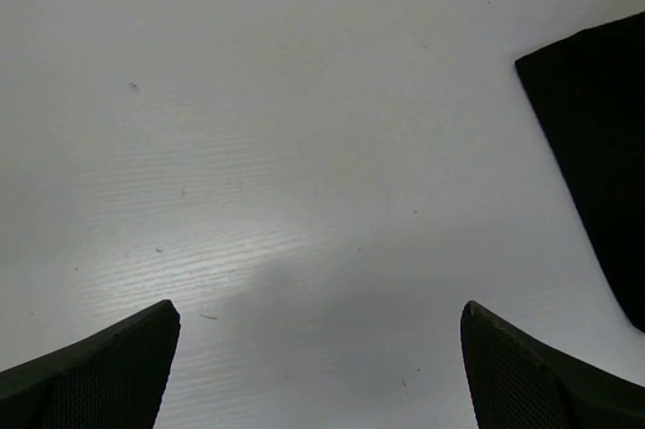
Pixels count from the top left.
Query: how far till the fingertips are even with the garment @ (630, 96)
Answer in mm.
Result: 262 millimeters ahead.
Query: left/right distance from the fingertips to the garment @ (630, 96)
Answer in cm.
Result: About 23.9 centimeters right, I think.
